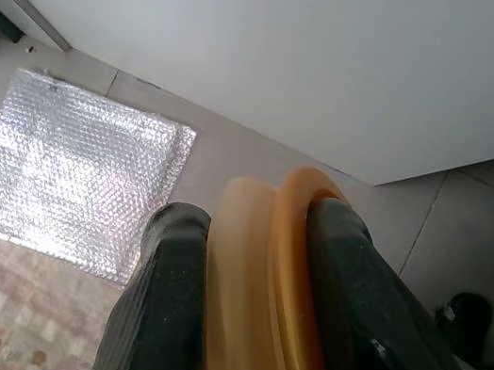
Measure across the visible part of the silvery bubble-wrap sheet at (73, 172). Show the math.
Real size: about 28.1 cm
Endpoints: (43, 252), (102, 98)
Apparent size = sqrt((102 - 43)^2 + (252 - 98)^2) = 165 px
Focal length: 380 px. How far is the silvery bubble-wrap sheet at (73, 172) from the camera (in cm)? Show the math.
Distance = focal length * real size / apparent size = 380 * 28.1 / 165 = 64.7 cm
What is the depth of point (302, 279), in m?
0.070
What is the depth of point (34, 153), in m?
0.645
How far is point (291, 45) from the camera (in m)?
0.329
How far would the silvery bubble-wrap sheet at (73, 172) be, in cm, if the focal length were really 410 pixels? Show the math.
Distance = focal length * real size / apparent size = 410 * 28.1 / 165 = 69.8 cm
